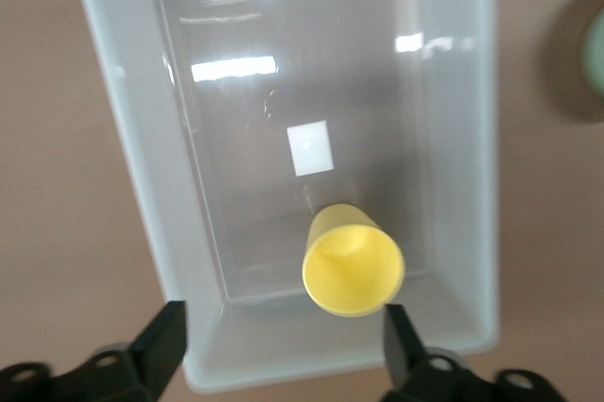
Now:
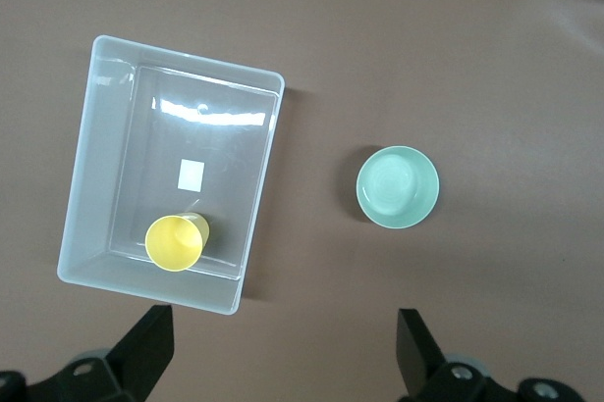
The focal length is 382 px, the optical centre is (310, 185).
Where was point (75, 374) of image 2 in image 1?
on the gripper
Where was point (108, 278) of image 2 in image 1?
[264, 356]
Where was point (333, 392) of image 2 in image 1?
[599, 371]
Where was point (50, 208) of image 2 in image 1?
[119, 273]
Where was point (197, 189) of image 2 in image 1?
[328, 165]
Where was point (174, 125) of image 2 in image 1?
[254, 77]
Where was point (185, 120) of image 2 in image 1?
[268, 61]
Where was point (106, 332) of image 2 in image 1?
out of view
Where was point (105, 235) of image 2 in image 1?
[215, 283]
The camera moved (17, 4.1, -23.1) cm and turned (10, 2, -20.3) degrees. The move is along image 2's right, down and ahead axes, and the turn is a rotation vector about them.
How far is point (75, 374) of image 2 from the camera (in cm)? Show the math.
In image 1: it moves with the camera, so can't triangulate
Estimated depth ≈ 10.2 cm
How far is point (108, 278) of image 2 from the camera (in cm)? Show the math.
In image 1: (264, 356)
Lens distortion: small
With the camera's turn undone = (264, 356) rotated by (-10, -2, 20.3) degrees = (170, 411)
Disparity in y = 411 − 278 = 133 px
Pixels from centre = 411 − 185 = 226 px
Depth = (focal length × move down − pixels from centre × move ahead) ÷ disparity = (382 × 4.1 − 226 × (-23.1)) ÷ 133 = (1566.2 − (-5220.6)) ÷ 133 = 6786.8 ÷ 133 = 51.0 cm
